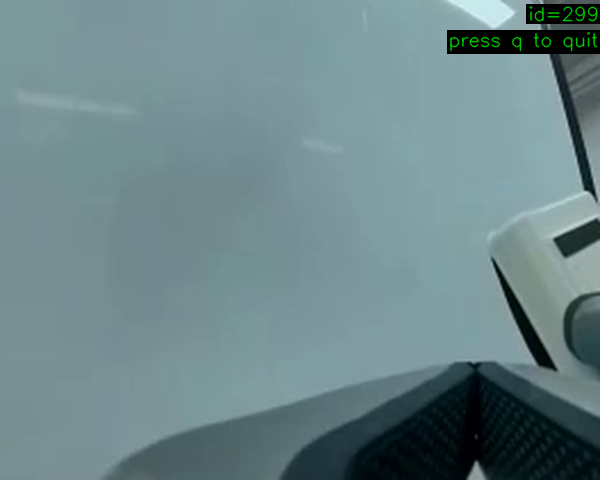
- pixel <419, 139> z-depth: 20 cm
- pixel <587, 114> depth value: 213 cm
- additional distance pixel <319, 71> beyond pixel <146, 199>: 3 cm
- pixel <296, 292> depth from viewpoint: 16 cm
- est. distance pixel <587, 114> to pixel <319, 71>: 326 cm
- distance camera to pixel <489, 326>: 18 cm
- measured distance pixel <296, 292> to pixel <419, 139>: 12 cm
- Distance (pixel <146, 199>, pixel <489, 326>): 19 cm
